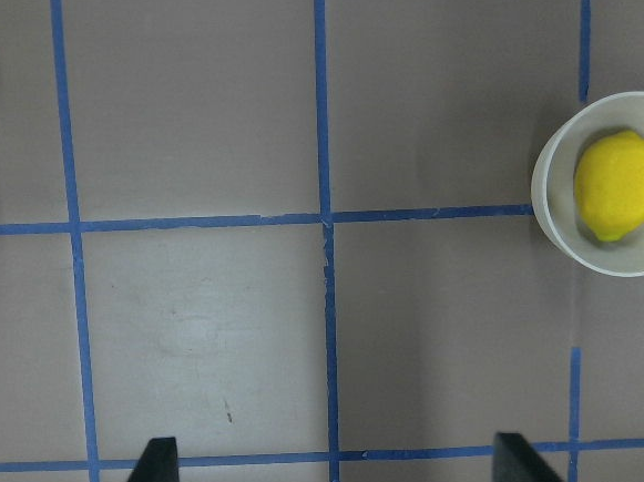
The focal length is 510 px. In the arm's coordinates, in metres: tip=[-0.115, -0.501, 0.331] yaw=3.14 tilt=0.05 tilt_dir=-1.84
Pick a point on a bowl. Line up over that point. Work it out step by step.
Bowl: at (617, 112)
Where the gripper would land: (303, 299)
Offset right in the image ≈ 0.271 m
Offset up in the image ≈ 0.160 m
Image right, in the arm's axes = (cos(yaw), sin(yaw)) = (cos(3.14), sin(3.14)) = (-1.000, 0.002)
Image up, in the arm's axes = (-sin(yaw), cos(yaw)) = (-0.002, -1.000)
Move = offset right × image right + offset up × image up = 0.271 × (-1.000, 0.002) + 0.160 × (-0.002, -1.000) = (-0.271, -0.159) m
Goal = tip + move = (-0.115, -0.501) + (-0.271, -0.159) = (-0.386, -0.660) m
Length of the move = √((-0.271)² + (-0.159)²) = 0.314 m
Lined up before the move (within 0.02 m)? 0.314 ≥ 0.02, so no
